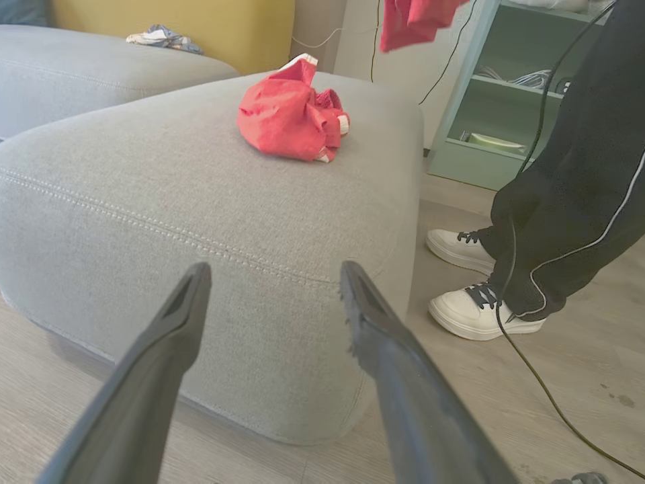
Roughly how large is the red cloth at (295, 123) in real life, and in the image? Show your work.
True size ≈ 12.7 cm
Edge pixels: (266, 77), (318, 159)
Apparent size = √((318 - 266)² + (159 - 77)²) = 97 px
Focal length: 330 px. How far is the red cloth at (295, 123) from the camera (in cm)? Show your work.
Depth = focal length · true size / apparent size = 330 · 12.7 / 97 = 43.2 cm
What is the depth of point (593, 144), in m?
0.49
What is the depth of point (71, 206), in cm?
33.7
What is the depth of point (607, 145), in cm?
47.7
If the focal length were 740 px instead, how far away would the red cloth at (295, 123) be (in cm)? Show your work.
Depth = focal length · true size / apparent size = 740 · 12.7 / 97 = 96.9 cm
